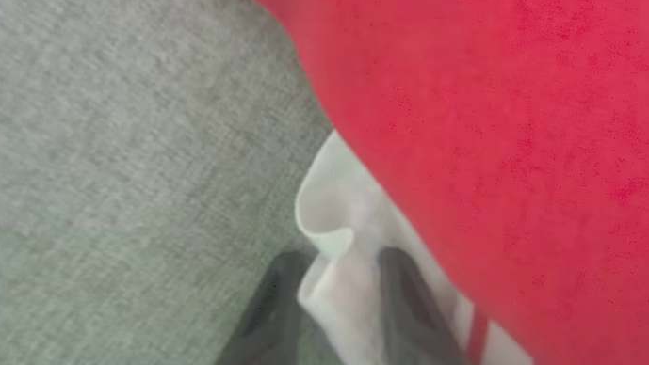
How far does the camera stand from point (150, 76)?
93mm

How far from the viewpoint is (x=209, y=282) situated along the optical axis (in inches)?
3.55

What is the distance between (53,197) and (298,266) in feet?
0.157

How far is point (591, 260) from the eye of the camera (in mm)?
83

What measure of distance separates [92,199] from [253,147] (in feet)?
0.105

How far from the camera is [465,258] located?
0.287 ft

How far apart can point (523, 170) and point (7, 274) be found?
10.0cm

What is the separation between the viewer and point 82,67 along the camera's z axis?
0.093m

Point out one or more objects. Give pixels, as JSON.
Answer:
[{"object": "white sleeve", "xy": [351, 348]}]

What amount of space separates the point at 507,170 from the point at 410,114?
0.071ft

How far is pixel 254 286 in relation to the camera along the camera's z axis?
0.090 m

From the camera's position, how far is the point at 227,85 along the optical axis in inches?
3.67

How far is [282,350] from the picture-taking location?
74 mm

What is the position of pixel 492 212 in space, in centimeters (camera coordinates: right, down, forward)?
(3.2, 0.6, 8.7)

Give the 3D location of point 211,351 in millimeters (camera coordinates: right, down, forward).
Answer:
(-22, 33, 89)
